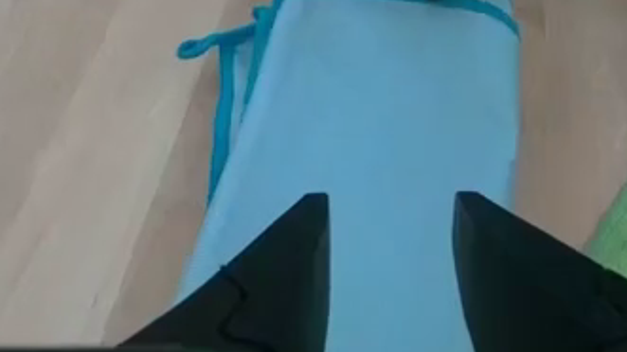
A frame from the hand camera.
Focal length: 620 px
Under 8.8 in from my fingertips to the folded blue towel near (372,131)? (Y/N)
Y.

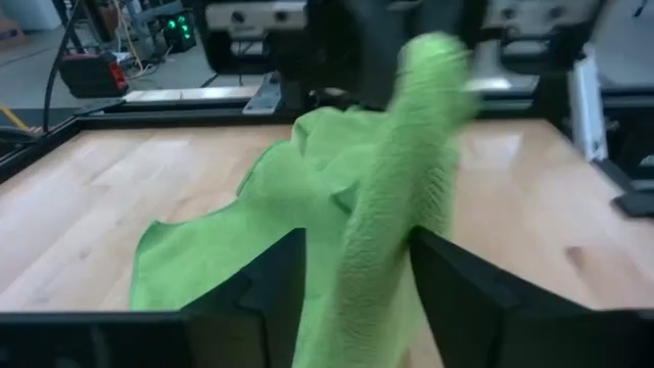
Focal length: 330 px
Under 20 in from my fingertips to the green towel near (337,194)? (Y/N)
Y.

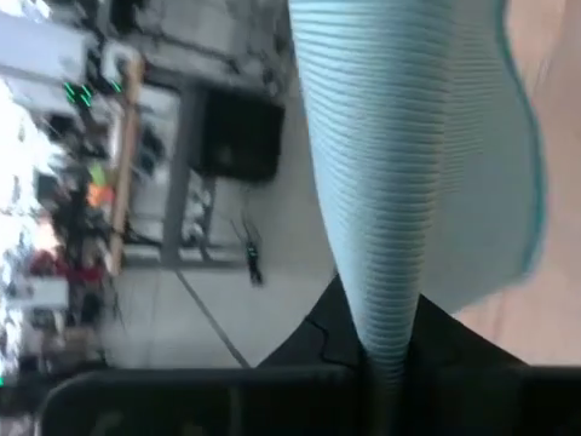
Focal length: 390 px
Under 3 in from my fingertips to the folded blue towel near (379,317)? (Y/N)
Y.

